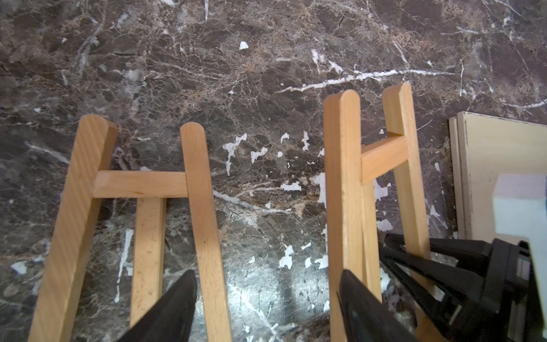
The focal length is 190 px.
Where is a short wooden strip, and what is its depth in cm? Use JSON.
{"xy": [116, 184], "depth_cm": 14.0}
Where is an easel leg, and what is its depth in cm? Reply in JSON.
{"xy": [95, 136], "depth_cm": 13.7}
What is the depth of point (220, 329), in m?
0.153
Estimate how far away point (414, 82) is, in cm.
26.1
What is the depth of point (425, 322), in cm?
20.0
